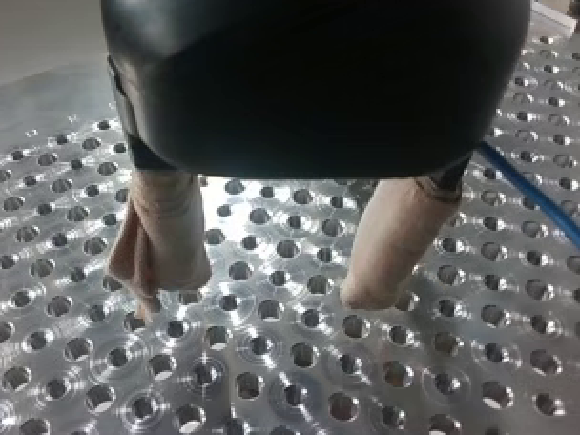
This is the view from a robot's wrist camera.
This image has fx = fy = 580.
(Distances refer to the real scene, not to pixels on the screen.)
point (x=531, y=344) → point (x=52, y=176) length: 192 mm
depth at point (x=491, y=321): 190 mm
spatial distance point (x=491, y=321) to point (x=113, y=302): 125 mm
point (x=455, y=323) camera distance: 189 mm
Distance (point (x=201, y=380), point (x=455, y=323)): 83 mm
